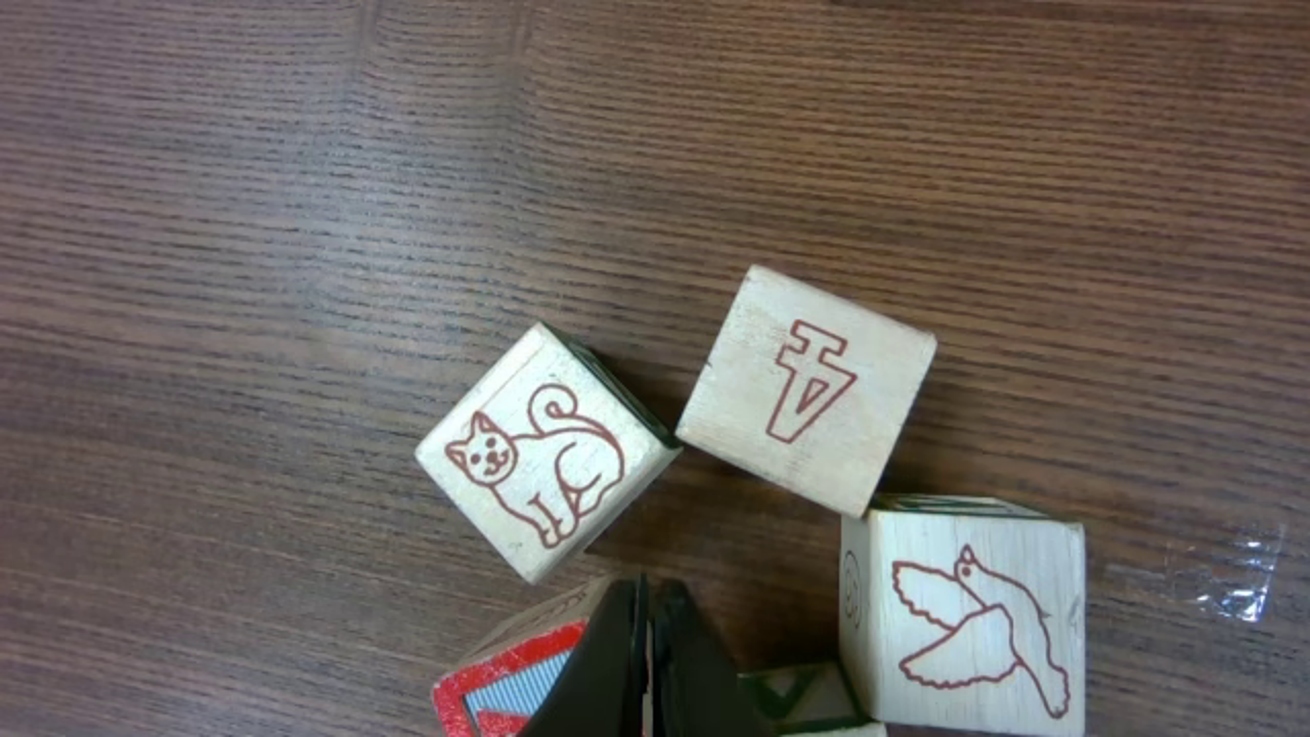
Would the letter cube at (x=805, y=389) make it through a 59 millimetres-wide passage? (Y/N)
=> Y
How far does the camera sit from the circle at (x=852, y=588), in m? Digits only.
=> 0.109
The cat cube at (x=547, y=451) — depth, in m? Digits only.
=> 0.104
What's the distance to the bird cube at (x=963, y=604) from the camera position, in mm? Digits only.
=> 94
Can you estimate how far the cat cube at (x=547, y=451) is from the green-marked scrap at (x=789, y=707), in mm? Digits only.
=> 56
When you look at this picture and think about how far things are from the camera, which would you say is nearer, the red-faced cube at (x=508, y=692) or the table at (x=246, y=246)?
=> red-faced cube
